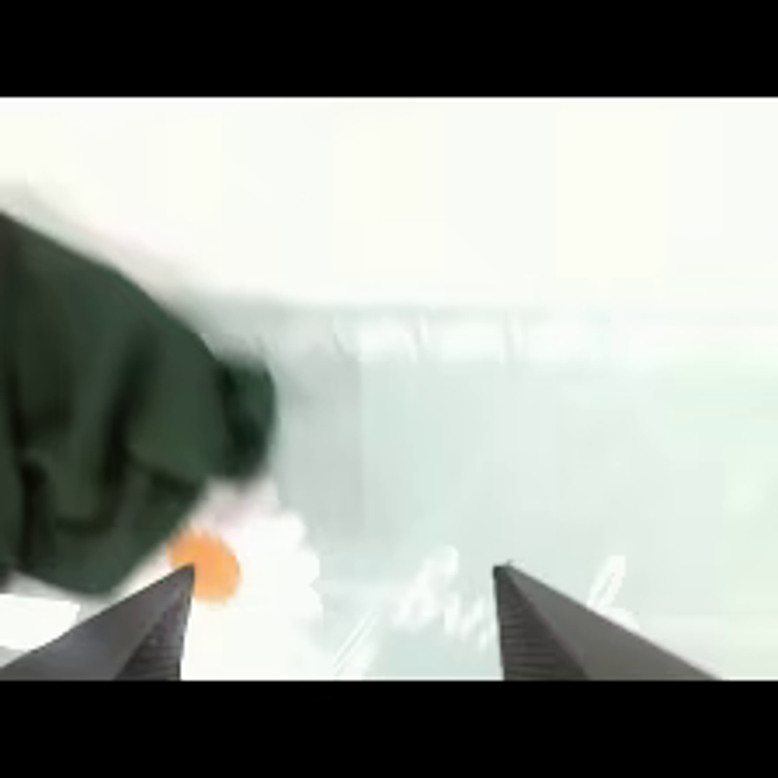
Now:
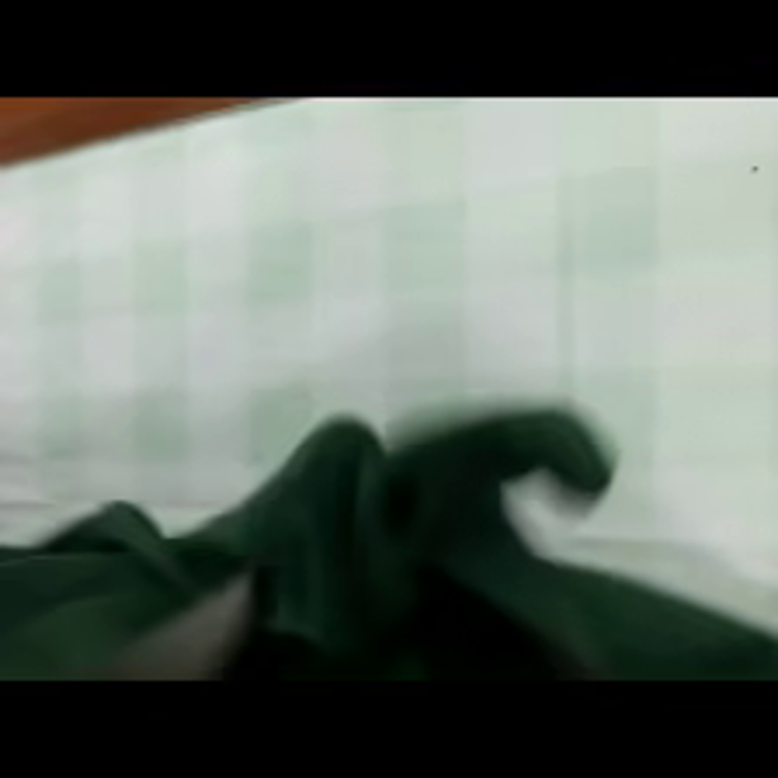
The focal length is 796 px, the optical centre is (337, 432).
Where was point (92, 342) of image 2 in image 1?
out of view
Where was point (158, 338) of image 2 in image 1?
out of view
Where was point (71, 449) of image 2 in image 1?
out of view
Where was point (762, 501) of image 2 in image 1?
out of view
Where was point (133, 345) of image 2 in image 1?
out of view
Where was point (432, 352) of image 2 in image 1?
out of view
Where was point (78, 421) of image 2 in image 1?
out of view
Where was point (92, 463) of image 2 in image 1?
out of view
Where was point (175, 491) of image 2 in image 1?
out of view
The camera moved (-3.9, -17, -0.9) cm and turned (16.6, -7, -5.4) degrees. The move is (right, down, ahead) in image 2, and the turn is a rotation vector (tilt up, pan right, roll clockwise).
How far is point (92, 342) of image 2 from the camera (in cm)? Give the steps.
Match in image 1: out of view, so can't triangulate
Estimated depth ≈ 45.3 cm
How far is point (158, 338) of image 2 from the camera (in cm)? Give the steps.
Match in image 1: out of view, so can't triangulate
Estimated depth ≈ 43.0 cm
